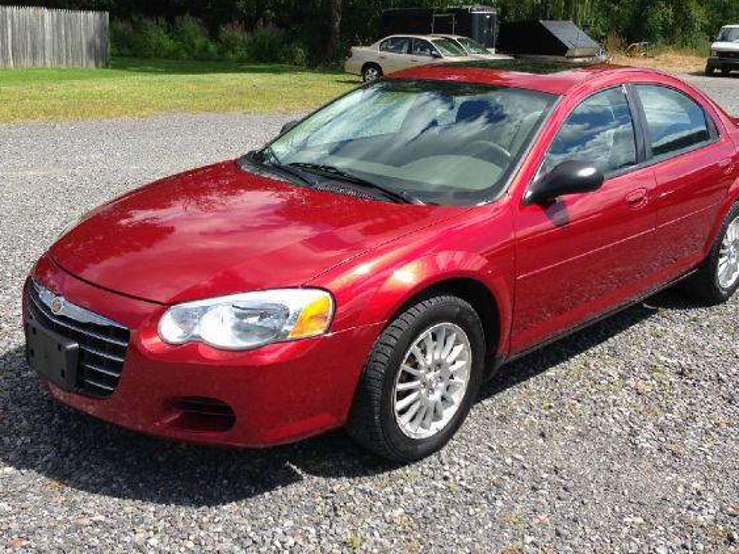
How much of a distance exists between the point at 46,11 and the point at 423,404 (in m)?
27.1

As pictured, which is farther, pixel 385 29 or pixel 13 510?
pixel 385 29

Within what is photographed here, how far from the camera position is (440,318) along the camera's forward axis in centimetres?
354

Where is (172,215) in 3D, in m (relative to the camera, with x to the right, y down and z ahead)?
(-0.86, -0.27, 3.84)

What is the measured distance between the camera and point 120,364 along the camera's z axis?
3.21 m

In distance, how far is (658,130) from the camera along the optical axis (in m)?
4.98

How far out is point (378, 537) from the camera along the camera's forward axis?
315 cm

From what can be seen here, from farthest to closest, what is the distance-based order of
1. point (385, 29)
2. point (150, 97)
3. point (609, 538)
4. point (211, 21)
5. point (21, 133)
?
point (211, 21)
point (385, 29)
point (150, 97)
point (21, 133)
point (609, 538)

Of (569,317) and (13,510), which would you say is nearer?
(13,510)

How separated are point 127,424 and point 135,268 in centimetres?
59

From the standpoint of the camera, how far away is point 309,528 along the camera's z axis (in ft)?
10.4

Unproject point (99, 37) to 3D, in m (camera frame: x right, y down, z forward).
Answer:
(-8.86, -7.85, 28.86)

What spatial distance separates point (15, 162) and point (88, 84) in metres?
11.2

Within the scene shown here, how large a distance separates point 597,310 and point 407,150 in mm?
1343

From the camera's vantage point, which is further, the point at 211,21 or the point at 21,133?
the point at 211,21

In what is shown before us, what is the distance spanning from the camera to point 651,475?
3.65m

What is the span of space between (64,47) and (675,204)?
26498mm

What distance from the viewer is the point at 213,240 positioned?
353 cm

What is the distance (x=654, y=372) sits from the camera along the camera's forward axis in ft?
15.6

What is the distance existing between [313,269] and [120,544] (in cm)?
118

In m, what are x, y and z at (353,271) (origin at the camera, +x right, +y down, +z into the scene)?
(-0.06, -0.02, 3.29)

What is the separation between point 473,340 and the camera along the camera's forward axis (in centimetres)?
375

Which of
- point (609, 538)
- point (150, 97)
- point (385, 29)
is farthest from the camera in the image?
point (385, 29)
